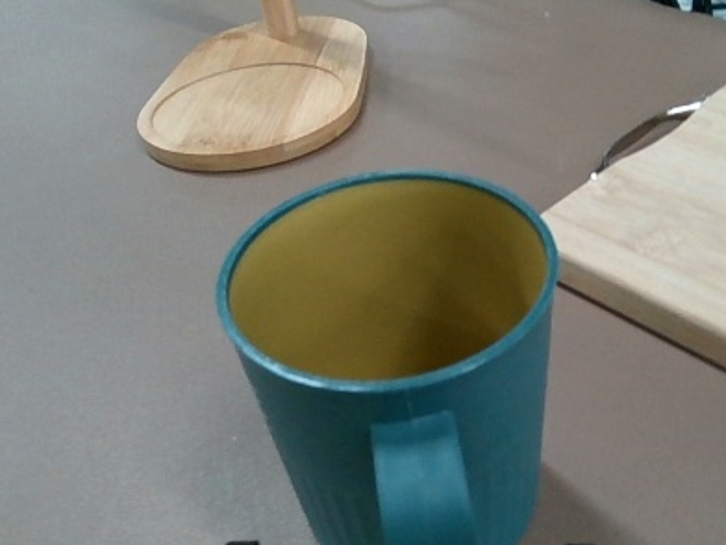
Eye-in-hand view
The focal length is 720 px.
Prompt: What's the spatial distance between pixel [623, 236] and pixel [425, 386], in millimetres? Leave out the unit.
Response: 190

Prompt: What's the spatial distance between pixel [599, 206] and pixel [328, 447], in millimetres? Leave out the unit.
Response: 207

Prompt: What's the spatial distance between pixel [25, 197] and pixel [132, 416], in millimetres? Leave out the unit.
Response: 204

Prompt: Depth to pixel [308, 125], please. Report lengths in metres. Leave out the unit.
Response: 0.433

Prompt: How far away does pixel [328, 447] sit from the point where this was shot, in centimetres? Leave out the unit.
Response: 16.0

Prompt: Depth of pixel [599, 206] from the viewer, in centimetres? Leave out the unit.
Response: 31.8

